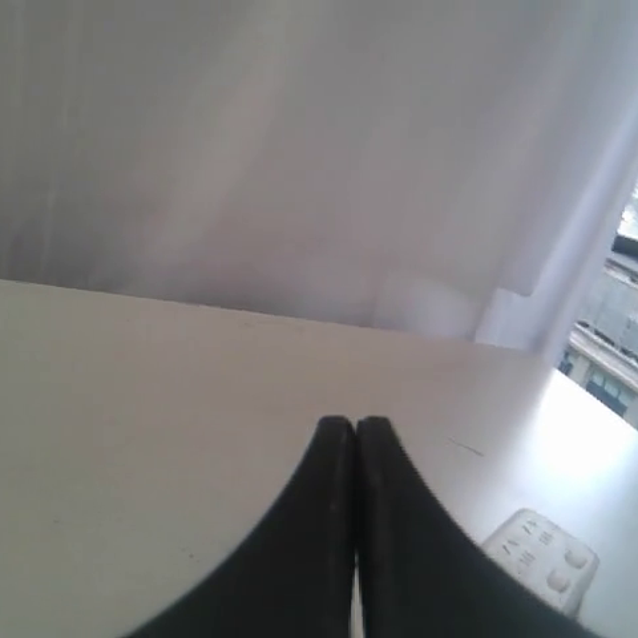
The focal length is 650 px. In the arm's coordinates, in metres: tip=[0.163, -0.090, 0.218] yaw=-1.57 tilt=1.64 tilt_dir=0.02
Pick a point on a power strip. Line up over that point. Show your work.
Power strip: pixel (541, 560)
Going straight down, the gripper lands: below the image
Error right in the image ≈ 0.201 m
Error up in the image ≈ 0.268 m
Image right, in the arm's axes = (cos(yaw), sin(yaw)) = (cos(-1.57), sin(-1.57)) = (0.001, -1.000)
Image up, in the arm's axes = (-sin(yaw), cos(yaw)) = (1.000, 0.001)
Move = error right × image right + error up × image up = 0.201 × (0.001, -1.000) + 0.268 × (1.000, 0.001) = (0.268, -0.201) m
New position = tip + move = (0.163, -0.090) + (0.268, -0.201) = (0.431, -0.291) m
Length of the move = √(0.268² + (-0.201)²) = 0.335 m
Lined up to begin with (within 0.02 m)? 0.335 ≥ 0.02, so no
